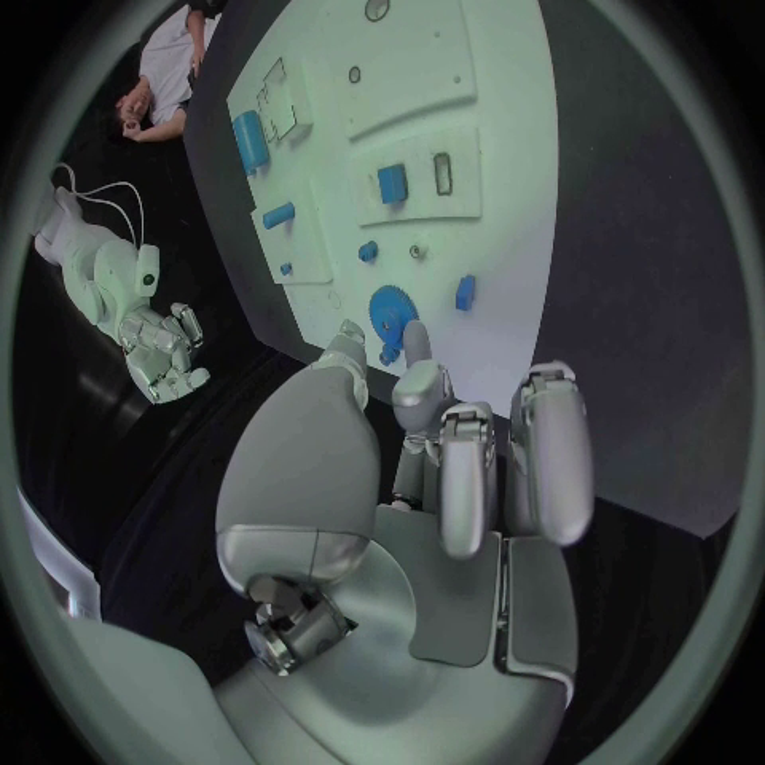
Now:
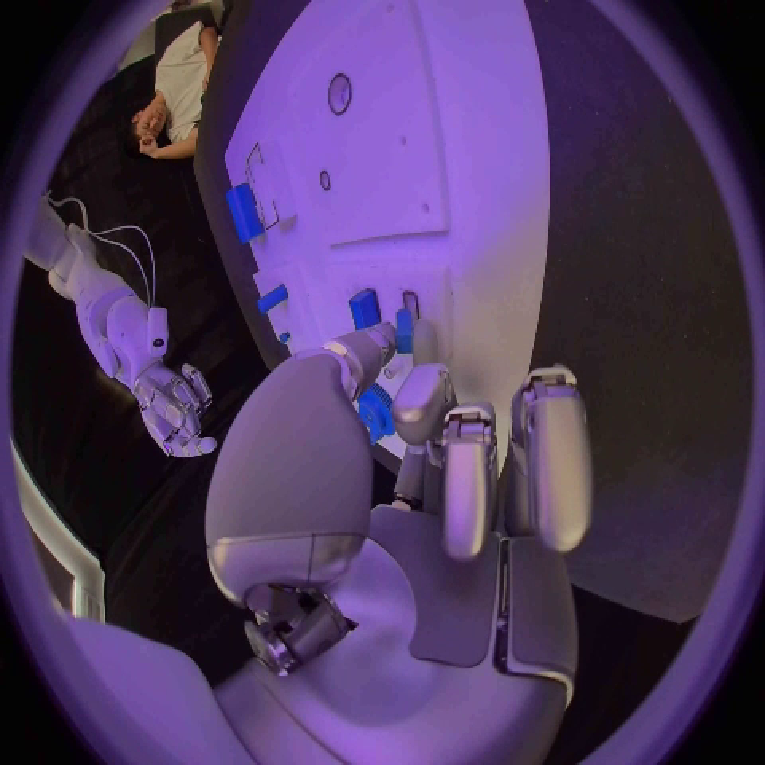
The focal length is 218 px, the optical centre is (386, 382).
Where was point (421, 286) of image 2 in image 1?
[453, 146]
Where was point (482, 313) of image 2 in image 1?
[510, 167]
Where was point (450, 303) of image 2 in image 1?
[480, 161]
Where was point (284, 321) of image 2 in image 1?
[286, 248]
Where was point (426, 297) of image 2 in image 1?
[458, 155]
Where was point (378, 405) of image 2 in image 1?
[398, 306]
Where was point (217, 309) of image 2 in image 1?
[202, 293]
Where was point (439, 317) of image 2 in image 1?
[470, 175]
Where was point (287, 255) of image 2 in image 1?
[296, 173]
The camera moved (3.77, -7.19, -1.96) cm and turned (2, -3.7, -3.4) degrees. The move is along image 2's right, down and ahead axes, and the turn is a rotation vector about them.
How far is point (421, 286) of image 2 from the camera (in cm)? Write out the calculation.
In image 1: (453, 146)
Lens distortion: too large to triangulate
Depth: about 13.0 cm
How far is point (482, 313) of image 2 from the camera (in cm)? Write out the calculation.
In image 1: (510, 167)
Lens distortion: too large to triangulate
Depth: about 11.9 cm
